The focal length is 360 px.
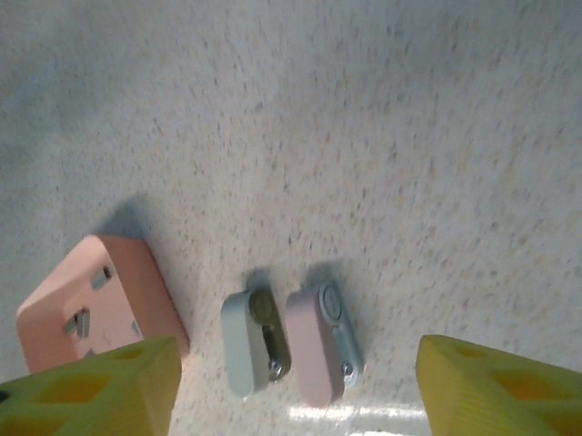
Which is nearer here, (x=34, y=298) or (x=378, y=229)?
(x=378, y=229)

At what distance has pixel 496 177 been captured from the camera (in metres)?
0.181

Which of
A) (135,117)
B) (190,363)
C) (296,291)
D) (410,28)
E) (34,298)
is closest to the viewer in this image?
(410,28)

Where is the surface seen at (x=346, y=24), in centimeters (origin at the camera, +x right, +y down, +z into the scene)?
(3.3, -12.1, 21.6)

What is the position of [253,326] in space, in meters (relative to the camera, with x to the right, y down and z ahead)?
(-0.025, 0.067, 0.227)

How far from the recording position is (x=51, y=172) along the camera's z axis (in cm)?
39.2

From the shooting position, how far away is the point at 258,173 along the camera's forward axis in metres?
0.253

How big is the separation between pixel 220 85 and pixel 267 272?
144mm

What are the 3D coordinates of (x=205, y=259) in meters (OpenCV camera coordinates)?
(-0.068, 0.030, 0.282)

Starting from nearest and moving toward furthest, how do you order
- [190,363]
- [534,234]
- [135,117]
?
[534,234] < [190,363] < [135,117]

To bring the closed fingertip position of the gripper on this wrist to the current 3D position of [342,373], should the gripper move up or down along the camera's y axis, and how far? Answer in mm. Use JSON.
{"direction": "down", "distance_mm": 52}

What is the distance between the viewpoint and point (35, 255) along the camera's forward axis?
0.418m

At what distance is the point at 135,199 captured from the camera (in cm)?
32.2

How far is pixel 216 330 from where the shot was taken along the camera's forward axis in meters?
0.280

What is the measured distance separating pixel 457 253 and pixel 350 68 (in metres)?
0.126

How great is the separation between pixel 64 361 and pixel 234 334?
25.4 cm

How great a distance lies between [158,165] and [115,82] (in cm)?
10.0

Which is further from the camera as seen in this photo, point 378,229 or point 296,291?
point 296,291

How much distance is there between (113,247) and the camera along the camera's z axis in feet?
0.922

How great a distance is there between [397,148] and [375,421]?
0.548 feet

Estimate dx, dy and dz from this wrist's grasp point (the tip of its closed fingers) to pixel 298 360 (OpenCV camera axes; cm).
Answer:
(0.2, 4.4, 10.8)

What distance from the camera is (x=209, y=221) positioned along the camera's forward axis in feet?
0.914

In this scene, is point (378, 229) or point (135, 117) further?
point (135, 117)

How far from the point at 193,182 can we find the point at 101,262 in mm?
133

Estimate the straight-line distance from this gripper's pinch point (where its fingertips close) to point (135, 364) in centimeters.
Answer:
4.0

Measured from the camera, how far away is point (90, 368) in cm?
7.2

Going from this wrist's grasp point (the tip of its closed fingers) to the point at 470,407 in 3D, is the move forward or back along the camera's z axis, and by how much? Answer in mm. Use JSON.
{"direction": "back", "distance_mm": 26}
